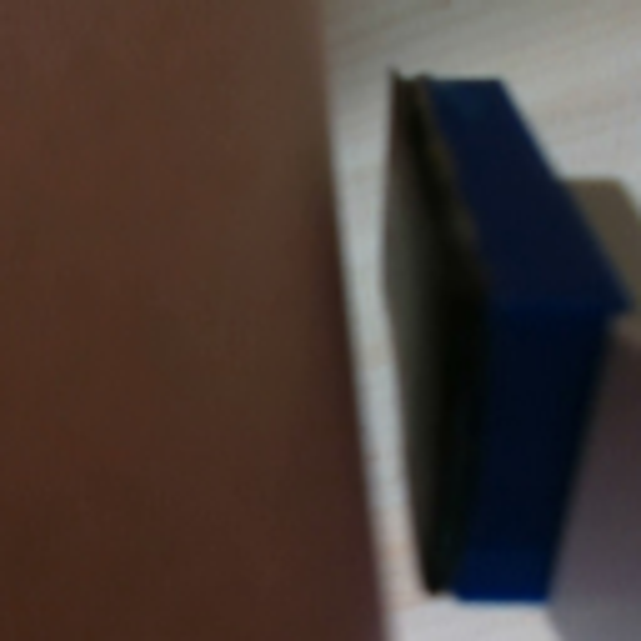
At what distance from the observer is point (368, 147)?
4.70 inches

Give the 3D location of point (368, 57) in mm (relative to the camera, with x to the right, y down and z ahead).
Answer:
(8, -35, 111)

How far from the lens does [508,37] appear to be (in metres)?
0.111

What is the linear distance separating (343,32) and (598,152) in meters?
0.053

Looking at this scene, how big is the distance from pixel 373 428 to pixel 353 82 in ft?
0.216

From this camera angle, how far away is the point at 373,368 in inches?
5.66

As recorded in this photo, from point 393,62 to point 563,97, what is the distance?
3.3cm

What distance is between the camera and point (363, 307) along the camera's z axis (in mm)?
136

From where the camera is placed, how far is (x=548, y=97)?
11.6 cm

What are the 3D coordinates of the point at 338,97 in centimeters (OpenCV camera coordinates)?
(0.3, -3.1, 11.5)

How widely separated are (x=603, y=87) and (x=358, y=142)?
0.046m

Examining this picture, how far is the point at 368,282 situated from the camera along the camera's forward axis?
133 mm

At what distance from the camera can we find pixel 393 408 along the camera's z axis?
0.492 ft

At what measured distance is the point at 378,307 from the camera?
137mm

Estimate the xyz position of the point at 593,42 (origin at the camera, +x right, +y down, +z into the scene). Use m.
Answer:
(0.049, -0.037, 0.112)

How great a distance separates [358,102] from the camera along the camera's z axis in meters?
0.115
